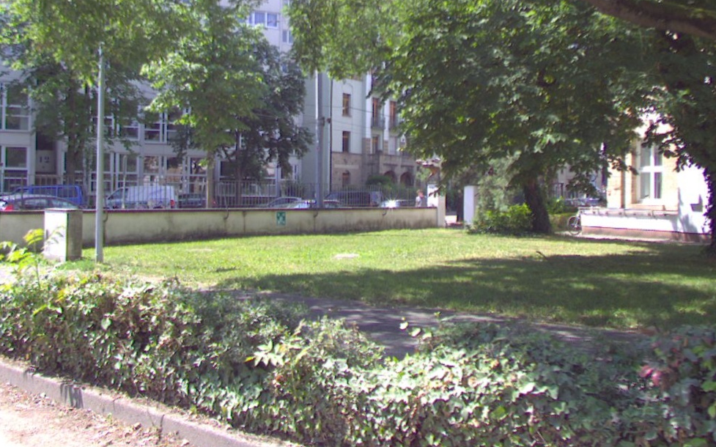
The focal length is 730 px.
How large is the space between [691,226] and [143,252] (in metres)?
15.7

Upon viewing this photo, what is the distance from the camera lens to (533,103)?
14.2m

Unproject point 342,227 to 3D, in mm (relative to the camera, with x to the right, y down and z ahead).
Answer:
(-509, 106, 23605)

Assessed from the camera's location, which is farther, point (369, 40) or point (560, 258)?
point (560, 258)

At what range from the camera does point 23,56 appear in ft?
114

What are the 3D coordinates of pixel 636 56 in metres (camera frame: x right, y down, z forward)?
(4.28, -2.52, 11.52)

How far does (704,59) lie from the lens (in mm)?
12223

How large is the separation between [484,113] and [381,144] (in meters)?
60.2

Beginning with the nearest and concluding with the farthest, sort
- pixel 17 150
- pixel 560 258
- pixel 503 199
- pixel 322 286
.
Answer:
pixel 322 286 < pixel 560 258 < pixel 503 199 < pixel 17 150

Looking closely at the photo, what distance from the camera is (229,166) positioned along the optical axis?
48.4 m

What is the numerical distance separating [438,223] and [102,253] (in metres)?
16.2

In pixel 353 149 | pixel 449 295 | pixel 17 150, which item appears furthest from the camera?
pixel 353 149

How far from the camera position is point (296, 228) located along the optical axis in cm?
2166

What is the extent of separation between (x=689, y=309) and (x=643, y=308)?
0.42 meters

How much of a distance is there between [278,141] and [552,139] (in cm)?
4052

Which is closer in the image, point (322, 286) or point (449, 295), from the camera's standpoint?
point (449, 295)

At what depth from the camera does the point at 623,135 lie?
12188 mm

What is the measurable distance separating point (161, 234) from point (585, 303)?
11.8 meters

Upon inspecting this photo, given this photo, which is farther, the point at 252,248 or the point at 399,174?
the point at 399,174

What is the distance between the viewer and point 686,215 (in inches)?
873

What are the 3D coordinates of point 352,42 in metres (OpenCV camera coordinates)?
(-0.09, -3.21, 13.17)

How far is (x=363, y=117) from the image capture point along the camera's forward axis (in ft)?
229

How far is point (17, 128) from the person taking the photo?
44.4 m
